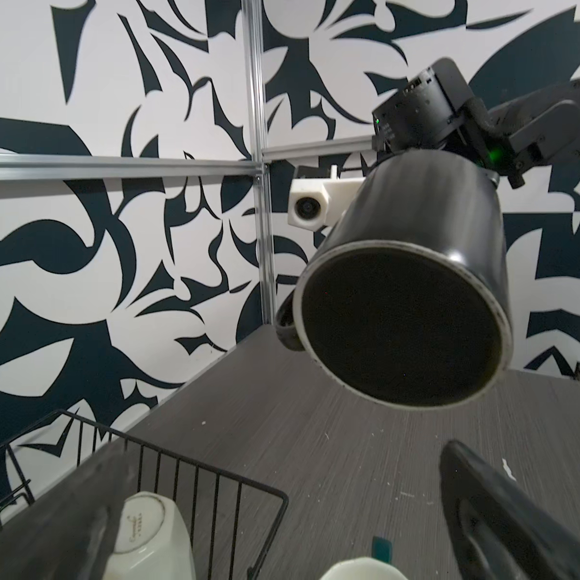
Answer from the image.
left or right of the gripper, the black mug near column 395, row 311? right
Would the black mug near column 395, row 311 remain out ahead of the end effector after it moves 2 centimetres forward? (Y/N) Y
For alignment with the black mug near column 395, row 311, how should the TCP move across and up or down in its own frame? 4.2 centimetres right; 2.7 centimetres up
